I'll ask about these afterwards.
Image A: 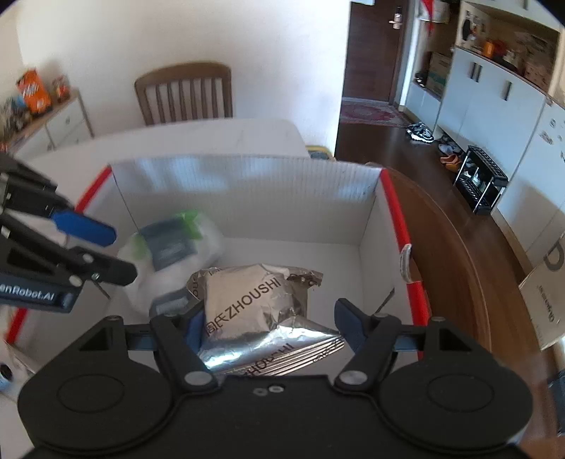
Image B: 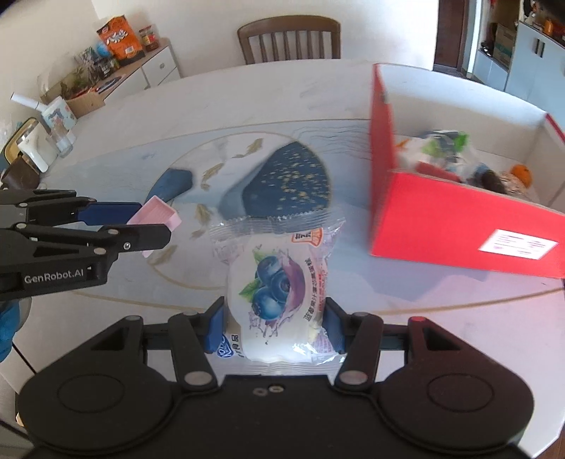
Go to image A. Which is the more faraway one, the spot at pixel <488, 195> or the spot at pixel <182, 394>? The spot at pixel <488, 195>
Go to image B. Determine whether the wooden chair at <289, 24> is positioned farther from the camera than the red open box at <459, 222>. Yes
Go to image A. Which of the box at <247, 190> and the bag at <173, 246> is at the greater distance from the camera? The box
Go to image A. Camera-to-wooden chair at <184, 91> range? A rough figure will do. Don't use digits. Ninety-seven centimetres
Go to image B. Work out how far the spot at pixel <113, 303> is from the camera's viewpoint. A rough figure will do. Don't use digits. Twenty-five centimetres
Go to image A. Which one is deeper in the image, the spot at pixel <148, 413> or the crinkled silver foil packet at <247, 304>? The crinkled silver foil packet at <247, 304>
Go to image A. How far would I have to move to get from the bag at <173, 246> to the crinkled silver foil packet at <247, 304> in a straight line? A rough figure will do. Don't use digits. Twelve centimetres
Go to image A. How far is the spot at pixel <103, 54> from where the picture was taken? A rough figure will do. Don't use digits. Seventy-six centimetres
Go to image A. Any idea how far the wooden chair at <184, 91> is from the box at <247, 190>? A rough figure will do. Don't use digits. One hundred one centimetres
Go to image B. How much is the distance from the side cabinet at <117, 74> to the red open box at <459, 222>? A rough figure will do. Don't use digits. One hundred twenty-three centimetres
